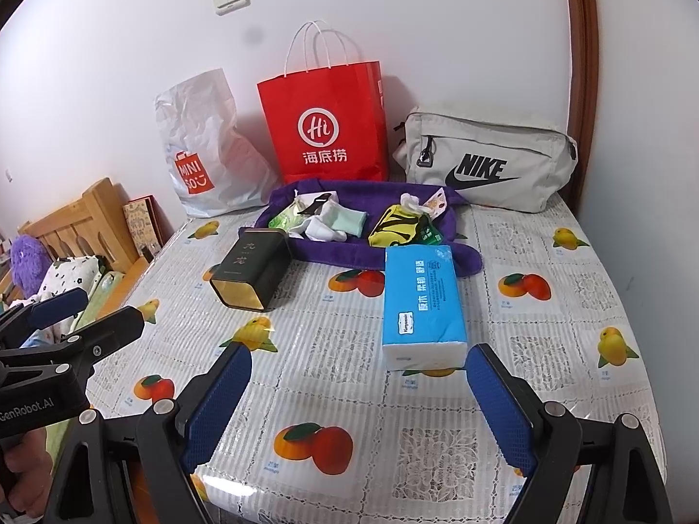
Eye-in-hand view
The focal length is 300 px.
**How far should the jaws open to grab the blue tissue pack?**
About 0.083 m

**which one is more distant the purple cloth near <370, 196> or the blue tissue pack**
The purple cloth

**How far is the blue tissue pack near <424, 329> from the purple cloth near <370, 196>?**
About 0.368 m

